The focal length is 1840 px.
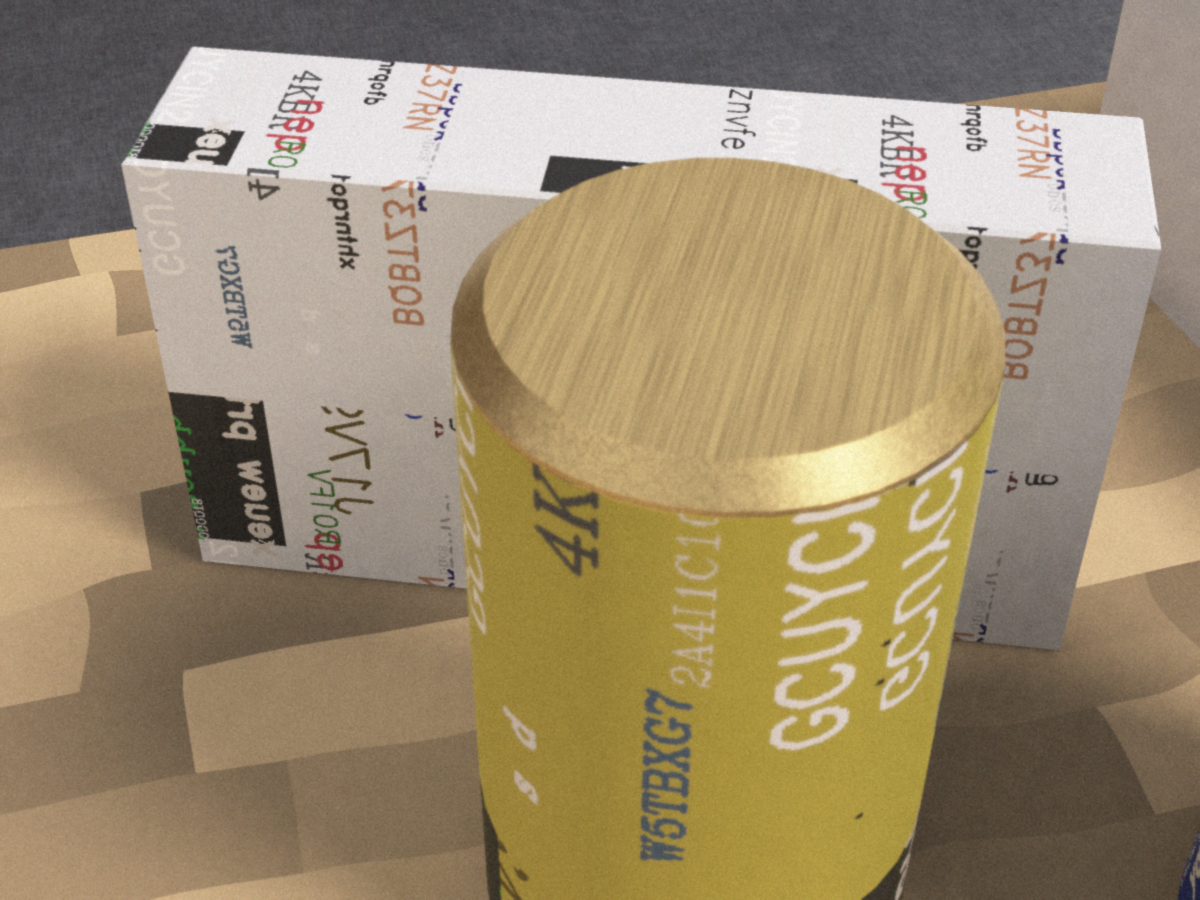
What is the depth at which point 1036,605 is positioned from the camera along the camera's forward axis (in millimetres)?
330

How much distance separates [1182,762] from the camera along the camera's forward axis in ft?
1.047

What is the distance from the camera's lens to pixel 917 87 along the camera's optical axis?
77.54 inches

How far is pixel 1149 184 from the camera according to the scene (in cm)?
28.8

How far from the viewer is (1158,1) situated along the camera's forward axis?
38.7cm

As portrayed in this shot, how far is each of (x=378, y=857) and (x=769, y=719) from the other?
10.8cm

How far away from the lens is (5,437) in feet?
1.250

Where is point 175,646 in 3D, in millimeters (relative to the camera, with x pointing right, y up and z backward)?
(-78, -36, -338)

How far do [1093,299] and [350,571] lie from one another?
14.7 centimetres

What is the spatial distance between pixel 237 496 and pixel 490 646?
0.118 m

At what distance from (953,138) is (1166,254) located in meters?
0.129

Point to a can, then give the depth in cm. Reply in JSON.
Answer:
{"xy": [715, 529], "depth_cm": 19.7}

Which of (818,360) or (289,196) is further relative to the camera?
(289,196)

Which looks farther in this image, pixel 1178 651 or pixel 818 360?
pixel 1178 651

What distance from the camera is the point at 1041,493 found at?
12.29 inches

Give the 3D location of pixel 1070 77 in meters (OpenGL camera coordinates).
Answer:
(0.508, 0.402, -1.985)

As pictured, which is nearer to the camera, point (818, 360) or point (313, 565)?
point (818, 360)

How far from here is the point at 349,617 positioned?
1.128 ft
